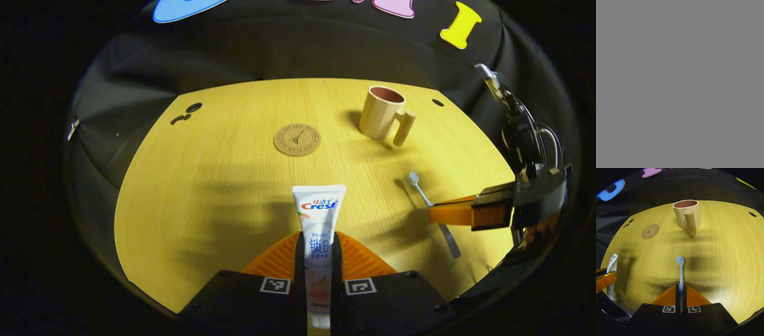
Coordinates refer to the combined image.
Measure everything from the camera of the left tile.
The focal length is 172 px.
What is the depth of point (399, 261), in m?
0.185
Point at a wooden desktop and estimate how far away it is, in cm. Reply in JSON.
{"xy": [219, 187], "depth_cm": 23.7}
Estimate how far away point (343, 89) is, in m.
0.483
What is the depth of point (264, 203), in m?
0.231
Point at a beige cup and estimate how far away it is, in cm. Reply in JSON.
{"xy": [380, 113], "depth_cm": 29.1}
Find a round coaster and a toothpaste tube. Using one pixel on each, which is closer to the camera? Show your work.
Round coaster: at (296, 140), depth ~ 31.8 cm
Toothpaste tube: at (318, 231), depth ~ 13.0 cm
Compare the depths: 13.0 < 31.8
Closer: toothpaste tube
